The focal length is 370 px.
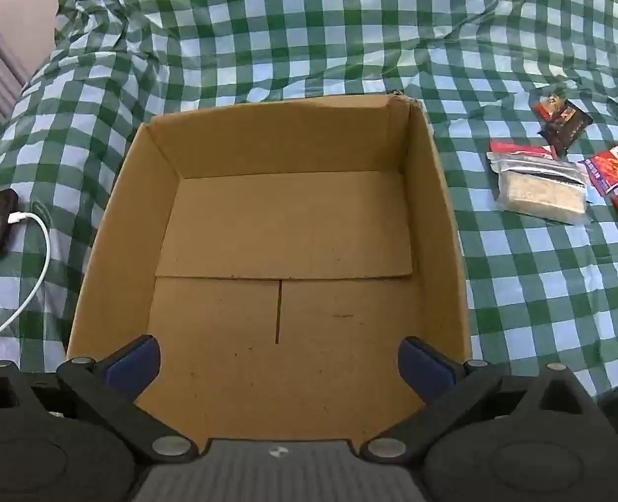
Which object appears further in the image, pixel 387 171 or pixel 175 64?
pixel 175 64

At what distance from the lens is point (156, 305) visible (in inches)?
13.78

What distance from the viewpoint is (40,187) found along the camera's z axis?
0.305 m

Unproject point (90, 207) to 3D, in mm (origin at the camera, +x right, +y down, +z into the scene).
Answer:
(-241, -49, 354)

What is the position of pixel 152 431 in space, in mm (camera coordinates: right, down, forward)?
(-30, 36, 61)

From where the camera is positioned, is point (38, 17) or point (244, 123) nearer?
point (244, 123)

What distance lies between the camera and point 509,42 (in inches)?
18.95

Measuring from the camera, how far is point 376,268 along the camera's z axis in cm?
34.8

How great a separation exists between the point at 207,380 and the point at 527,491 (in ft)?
1.024

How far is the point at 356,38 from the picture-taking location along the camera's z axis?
499mm

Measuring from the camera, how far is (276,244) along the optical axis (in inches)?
14.63

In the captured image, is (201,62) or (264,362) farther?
(201,62)

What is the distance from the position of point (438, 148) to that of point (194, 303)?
1.135 ft

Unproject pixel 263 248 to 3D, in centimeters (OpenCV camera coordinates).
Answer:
(-4.6, -0.3, 37.0)

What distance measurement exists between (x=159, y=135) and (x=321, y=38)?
0.318 meters

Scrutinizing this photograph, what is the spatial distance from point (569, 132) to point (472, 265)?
281mm

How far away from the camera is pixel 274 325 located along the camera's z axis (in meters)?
0.335

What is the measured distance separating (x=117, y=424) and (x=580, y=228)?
0.485 m

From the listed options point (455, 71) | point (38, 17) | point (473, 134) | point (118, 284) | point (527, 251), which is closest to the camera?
point (118, 284)

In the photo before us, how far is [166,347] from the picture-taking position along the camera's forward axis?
13.01 inches

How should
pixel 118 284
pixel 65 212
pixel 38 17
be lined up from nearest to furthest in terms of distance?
1. pixel 118 284
2. pixel 65 212
3. pixel 38 17

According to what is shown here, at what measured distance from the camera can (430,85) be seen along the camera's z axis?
1.596 feet

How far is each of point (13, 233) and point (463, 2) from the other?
2.222 feet
